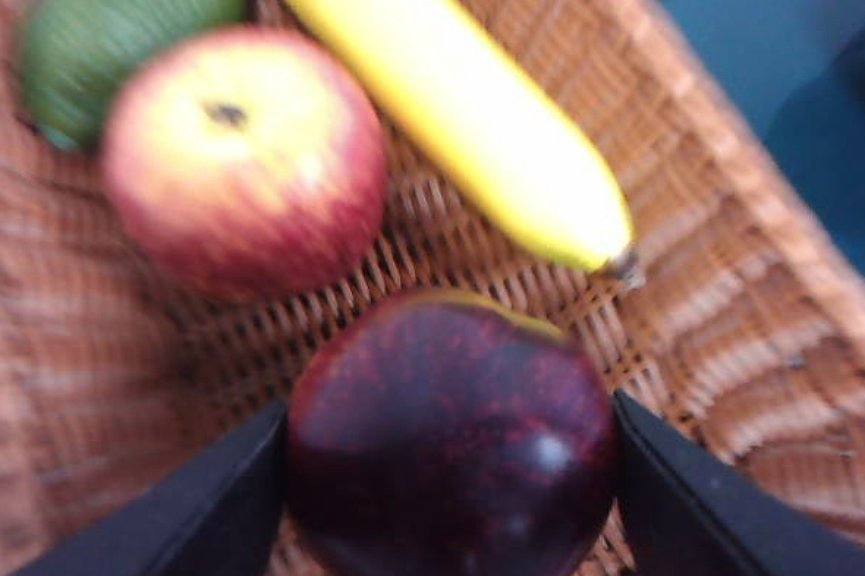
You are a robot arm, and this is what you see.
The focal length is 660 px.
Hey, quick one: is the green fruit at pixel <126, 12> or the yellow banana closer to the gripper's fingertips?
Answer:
the yellow banana
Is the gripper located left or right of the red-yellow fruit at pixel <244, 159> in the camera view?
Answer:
right
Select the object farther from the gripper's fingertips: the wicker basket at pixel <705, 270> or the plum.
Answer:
the wicker basket
